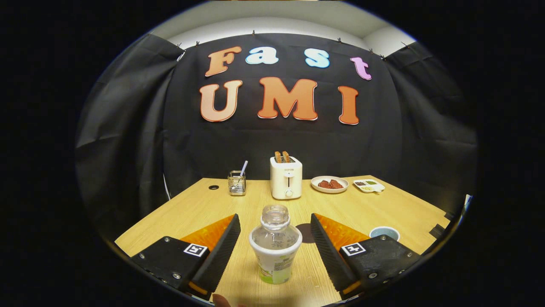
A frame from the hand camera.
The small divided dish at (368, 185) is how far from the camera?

About 58.1 cm from the camera.

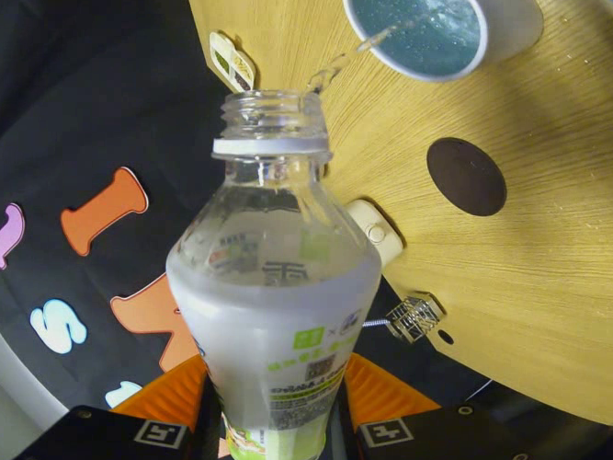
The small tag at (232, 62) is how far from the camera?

About 48.6 cm from the camera.

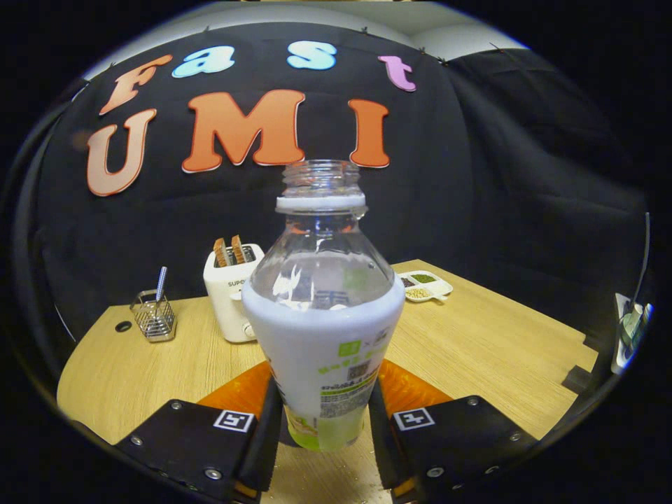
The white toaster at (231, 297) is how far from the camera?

About 33.1 cm from the camera.

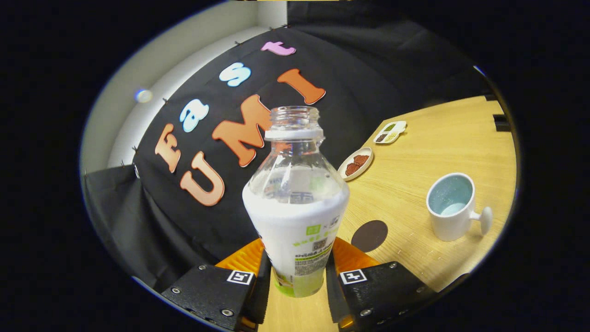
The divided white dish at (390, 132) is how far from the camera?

About 56.0 cm from the camera.

